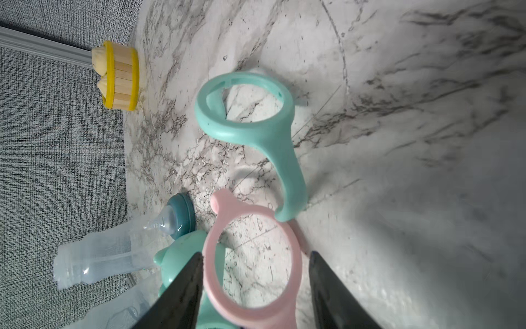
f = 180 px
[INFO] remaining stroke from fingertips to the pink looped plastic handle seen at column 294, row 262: 1 in
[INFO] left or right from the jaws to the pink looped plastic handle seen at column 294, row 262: Right
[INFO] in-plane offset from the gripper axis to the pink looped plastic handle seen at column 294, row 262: Right by 1 in / down by 1 in
